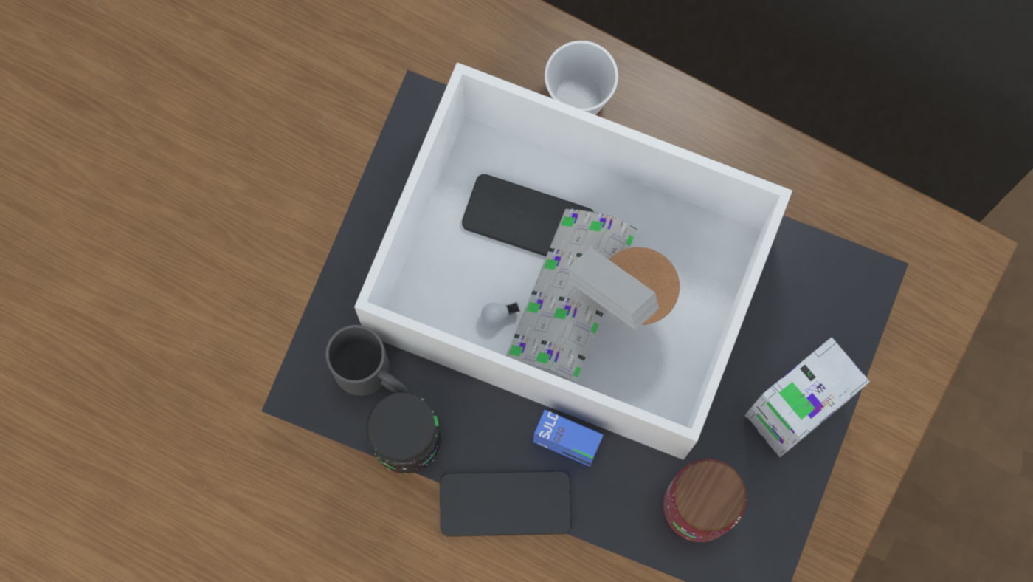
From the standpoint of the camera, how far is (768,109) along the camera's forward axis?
3.04 metres

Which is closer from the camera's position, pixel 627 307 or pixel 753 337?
pixel 627 307

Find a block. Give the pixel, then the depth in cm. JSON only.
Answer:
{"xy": [613, 288], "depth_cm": 221.7}

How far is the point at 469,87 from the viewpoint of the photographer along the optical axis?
90.35 inches

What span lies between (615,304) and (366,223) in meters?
0.35

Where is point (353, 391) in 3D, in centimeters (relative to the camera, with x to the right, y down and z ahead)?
(-18.9, 11.6, 233.0)

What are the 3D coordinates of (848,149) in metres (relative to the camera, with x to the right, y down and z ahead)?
(0.498, -0.212, 3.026)

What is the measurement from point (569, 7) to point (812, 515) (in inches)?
41.09

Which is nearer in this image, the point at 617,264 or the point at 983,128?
the point at 617,264

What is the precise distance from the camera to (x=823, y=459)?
2.34 meters

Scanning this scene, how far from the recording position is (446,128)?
2.30 m

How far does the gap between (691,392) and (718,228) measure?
200 millimetres

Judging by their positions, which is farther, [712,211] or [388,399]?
[712,211]

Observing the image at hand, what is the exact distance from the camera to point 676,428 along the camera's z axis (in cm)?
217.7

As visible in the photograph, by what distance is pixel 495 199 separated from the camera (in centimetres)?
239.0

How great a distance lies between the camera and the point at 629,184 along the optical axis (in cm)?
240.3

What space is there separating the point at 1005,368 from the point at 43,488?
148.6 centimetres

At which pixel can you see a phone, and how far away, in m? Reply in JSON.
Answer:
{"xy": [515, 213], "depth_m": 2.387}

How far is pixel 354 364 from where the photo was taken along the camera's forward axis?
7.733 feet
